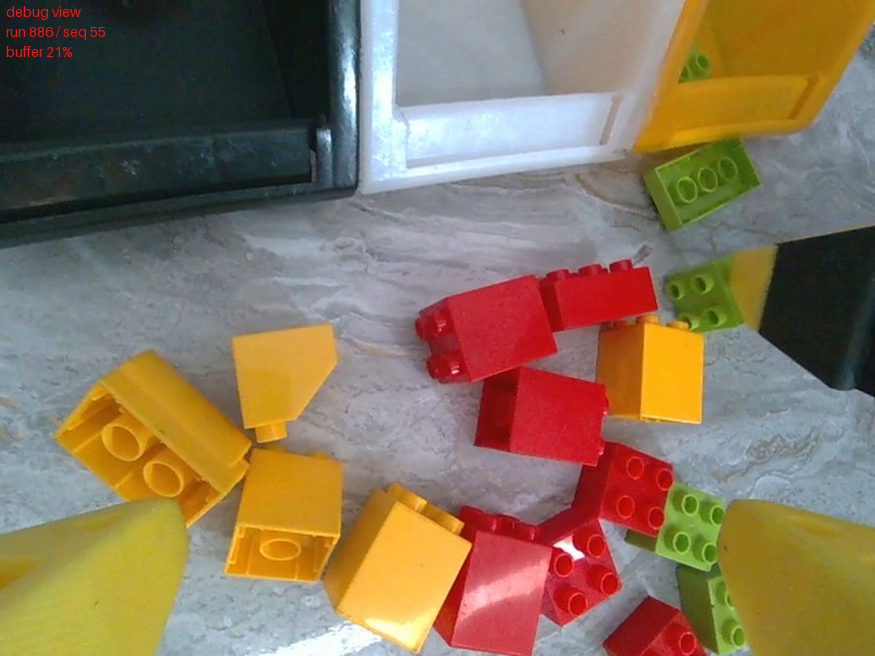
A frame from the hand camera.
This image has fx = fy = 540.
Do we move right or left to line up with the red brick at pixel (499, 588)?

right

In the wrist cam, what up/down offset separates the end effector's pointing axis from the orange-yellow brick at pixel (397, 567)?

down by 72 mm

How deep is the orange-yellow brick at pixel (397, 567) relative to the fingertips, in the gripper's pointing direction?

approximately 54 mm

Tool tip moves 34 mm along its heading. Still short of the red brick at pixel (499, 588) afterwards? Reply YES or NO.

YES

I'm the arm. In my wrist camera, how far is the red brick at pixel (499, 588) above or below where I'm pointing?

down by 88 mm

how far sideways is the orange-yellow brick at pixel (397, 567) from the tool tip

left by 17 mm

